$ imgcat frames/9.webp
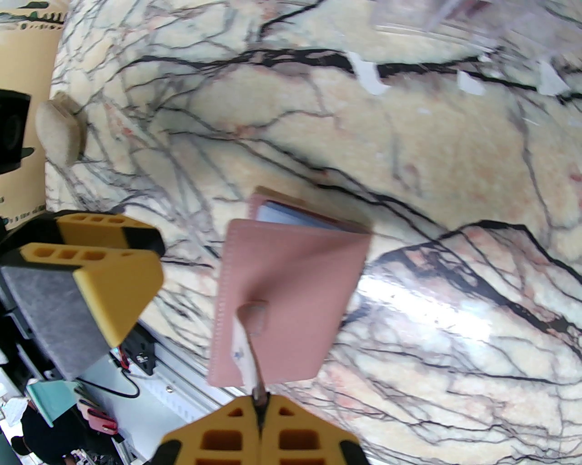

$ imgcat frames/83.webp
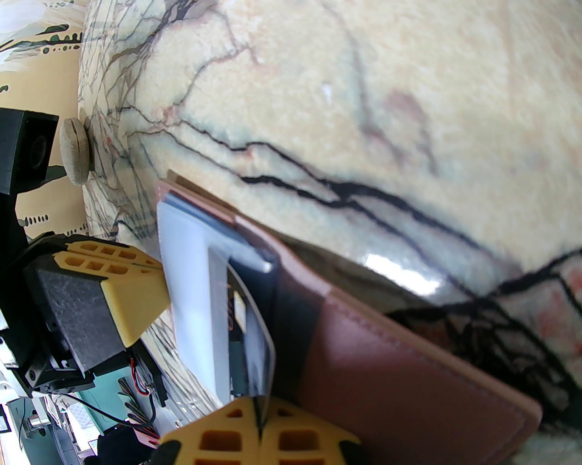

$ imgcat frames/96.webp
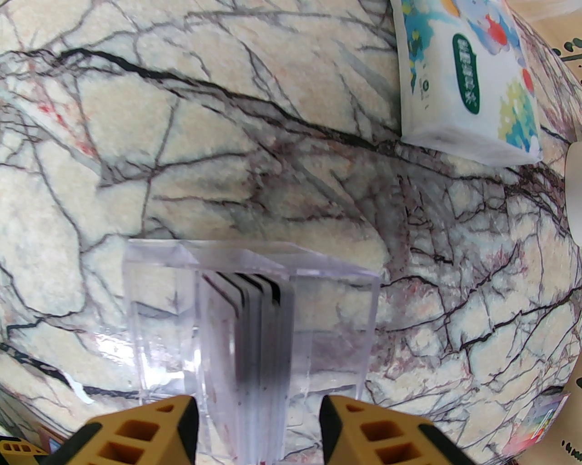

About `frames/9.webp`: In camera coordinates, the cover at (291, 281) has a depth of 5.7 inches.
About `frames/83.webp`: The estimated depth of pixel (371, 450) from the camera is 2.4 inches.
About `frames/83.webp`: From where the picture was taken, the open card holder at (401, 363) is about 2.1 inches away.
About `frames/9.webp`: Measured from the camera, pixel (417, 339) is 6.2 inches away.
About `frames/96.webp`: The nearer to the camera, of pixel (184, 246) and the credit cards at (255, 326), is the credit cards at (255, 326).
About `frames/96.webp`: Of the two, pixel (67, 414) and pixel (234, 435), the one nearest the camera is pixel (234, 435).
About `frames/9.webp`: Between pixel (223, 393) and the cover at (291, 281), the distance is 7.5 inches.
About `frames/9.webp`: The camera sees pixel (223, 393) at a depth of 10.6 inches.
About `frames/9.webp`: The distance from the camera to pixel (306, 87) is 6.3 inches.
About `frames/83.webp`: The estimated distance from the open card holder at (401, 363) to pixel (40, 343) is 6.4 inches.
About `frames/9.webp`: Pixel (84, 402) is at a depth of 21.9 inches.
